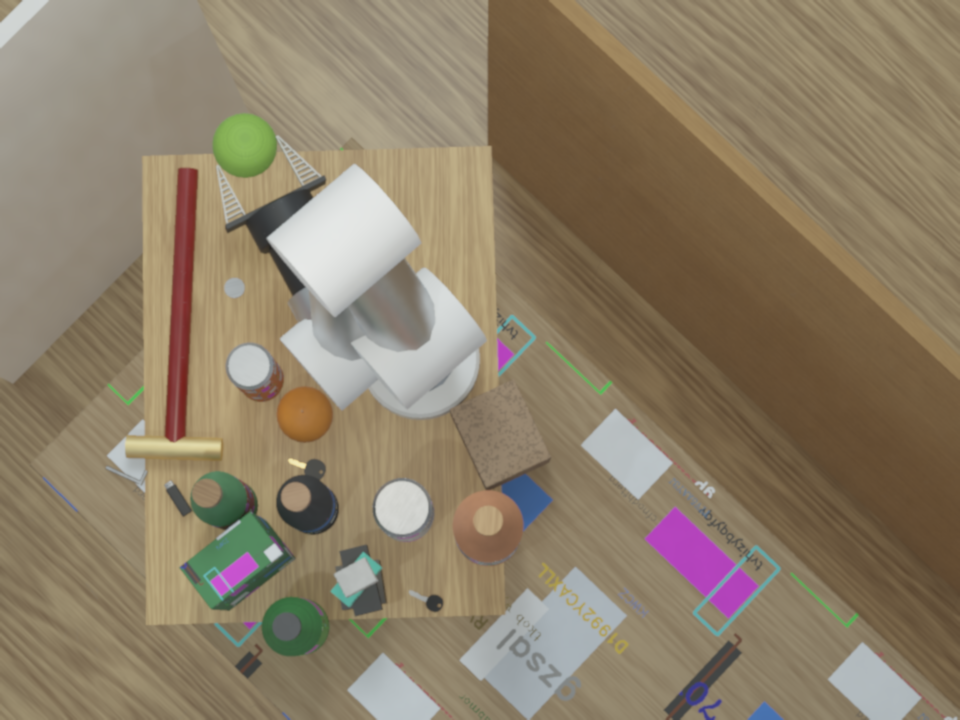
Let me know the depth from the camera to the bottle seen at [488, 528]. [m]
2.1
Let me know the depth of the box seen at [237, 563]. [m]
2.3
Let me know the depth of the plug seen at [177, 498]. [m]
2.4
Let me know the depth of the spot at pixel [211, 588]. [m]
2.3
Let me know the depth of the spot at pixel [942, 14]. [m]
3.4
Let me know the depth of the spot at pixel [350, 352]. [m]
2.3
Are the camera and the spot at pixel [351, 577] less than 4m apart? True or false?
True
